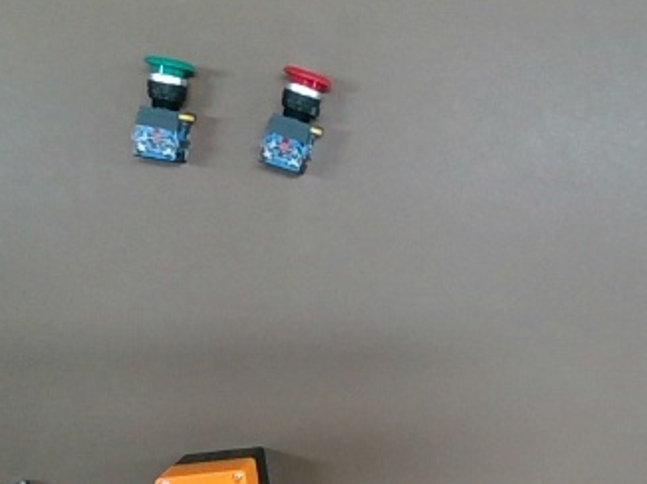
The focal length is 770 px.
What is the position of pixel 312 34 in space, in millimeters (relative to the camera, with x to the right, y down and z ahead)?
(-6, -165, 644)

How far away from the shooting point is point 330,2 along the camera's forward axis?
641mm

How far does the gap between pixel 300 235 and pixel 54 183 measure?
20.9cm

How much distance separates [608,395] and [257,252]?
318 mm

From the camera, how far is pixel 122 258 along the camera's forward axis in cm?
67.7

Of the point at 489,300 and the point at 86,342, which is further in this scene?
the point at 86,342

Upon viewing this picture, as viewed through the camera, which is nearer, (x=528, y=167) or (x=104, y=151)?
(x=528, y=167)

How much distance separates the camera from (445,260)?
0.631 m

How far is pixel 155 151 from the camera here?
64.0cm

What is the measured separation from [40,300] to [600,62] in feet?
1.655

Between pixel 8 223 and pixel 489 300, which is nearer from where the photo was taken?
pixel 489 300

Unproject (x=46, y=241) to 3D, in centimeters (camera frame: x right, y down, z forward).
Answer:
(-22.8, 0.1, 68.7)

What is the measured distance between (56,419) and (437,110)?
16.48 inches

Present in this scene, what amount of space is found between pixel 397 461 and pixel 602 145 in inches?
12.38

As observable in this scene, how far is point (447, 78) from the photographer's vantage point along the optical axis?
626 mm

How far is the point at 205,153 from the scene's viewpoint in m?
0.662

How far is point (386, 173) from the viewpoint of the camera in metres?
0.637

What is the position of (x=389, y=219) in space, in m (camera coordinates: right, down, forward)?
(0.056, -0.018, 0.638)

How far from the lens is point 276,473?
2.170 feet

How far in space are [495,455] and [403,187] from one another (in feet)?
0.784

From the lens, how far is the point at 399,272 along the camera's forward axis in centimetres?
63.8
